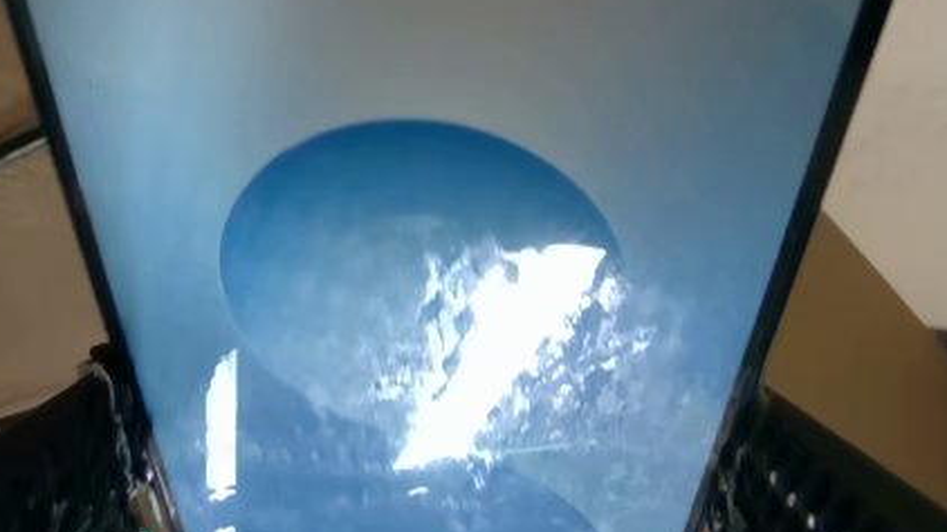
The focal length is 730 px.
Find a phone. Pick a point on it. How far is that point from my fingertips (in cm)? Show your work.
Where the fingertips would meet: pixel (430, 418), depth ~ 9.5 cm
Phone: pixel (447, 32), depth ~ 7.2 cm
Forward = object depth - fingertip depth = 7.2 - 9.5 = -2.3 cm
Right of the fingertips ~ 0.2 cm
Down from the fingertips ~ -4.6 cm
Straight-line distance = sqrt(forward**2 + right**2 + down**2) = sqrt((-2.3)**2 + 0.2**2 + (-4.6)**2) = 5.1 cm
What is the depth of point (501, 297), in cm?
8.5
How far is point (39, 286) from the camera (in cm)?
23.2
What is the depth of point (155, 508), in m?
0.10
